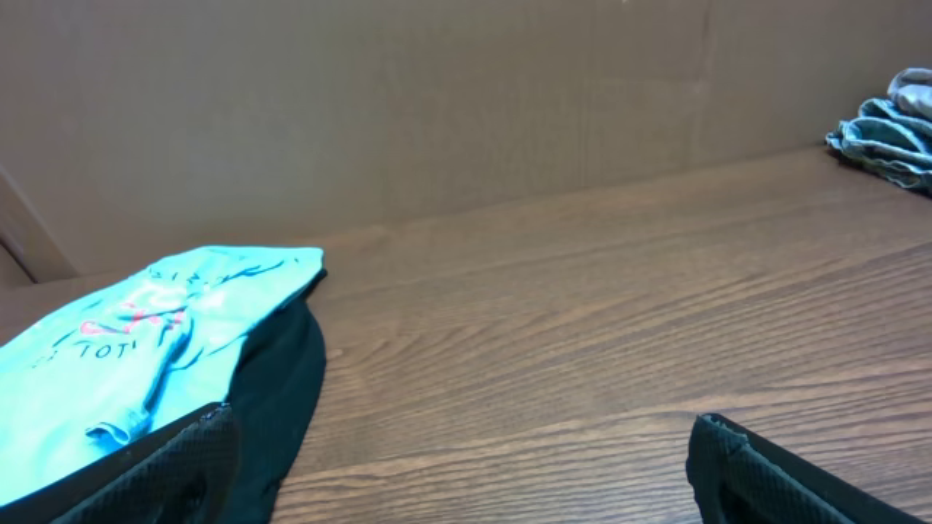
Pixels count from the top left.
Is the black garment located at [277, 383] on the left or right of the gripper as seen in the photo? Reply in plain English.
Answer: For alignment with the black garment located at [277, 383], the direction of travel is left.
tcp to the black garment located at [277, 383] along the approach axis, how far
Reply in plain English.
Answer: In the gripper's forward direction, the gap from the tips to the black garment located at [277, 383] measures 214 millimetres.
What forward advance puts the fingertips level with the cloth located at [124, 361]? Reply in plain English.
Answer: In the gripper's forward direction, the gap from the tips to the cloth located at [124, 361] measures 239 millimetres.
right shift needed to reach the cloth located at [124, 361]? Return a boolean.
Answer: false
